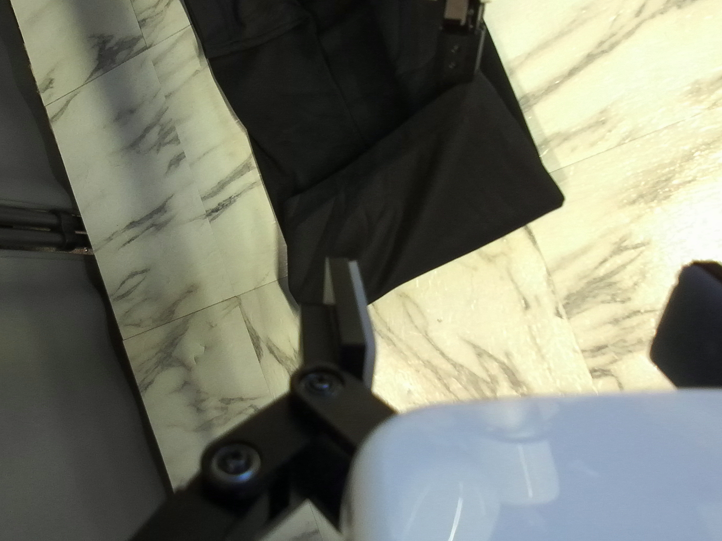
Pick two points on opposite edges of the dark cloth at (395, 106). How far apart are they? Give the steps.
Physical span ≈ 25.7 cm
Edges: (256, 158), (502, 68)
Span in pixels = √((502 - 256)² + (158 - 68)²) = 262 px
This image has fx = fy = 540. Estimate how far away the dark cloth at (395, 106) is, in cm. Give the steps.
Depth = focal length · physical span / span in pixels = 540 · 25.7 / 262 = 53.0 cm
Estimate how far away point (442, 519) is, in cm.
6.4
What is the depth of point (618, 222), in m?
0.49
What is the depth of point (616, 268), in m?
0.50
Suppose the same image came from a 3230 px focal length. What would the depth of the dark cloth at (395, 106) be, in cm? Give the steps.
Depth = focal length · physical span / span in pixels = 3230 · 25.7 / 262 = 316.8 cm
